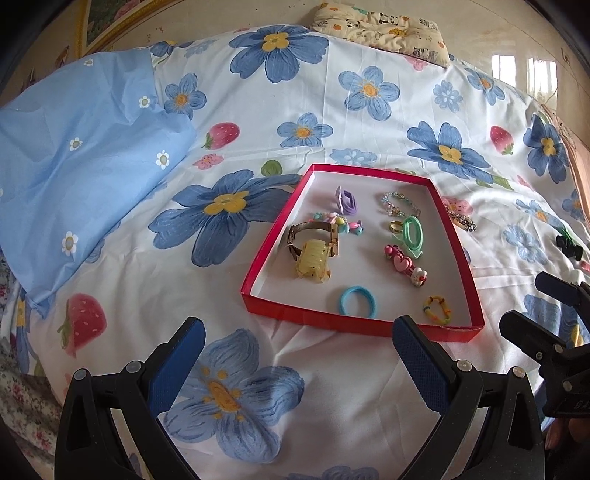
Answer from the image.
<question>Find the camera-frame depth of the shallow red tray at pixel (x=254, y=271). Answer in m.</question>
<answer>Around 0.207 meters</answer>
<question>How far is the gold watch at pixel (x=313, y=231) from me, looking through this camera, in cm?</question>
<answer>Around 27.9 centimeters</answer>
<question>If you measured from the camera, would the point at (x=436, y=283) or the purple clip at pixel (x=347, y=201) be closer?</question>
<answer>The point at (x=436, y=283)</answer>
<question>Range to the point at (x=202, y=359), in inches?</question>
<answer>Around 6.8 inches</answer>
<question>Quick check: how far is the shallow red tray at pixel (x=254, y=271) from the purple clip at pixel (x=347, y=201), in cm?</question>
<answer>Around 18.1 centimeters</answer>
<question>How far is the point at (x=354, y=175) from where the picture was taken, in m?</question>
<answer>Around 0.370 meters</answer>
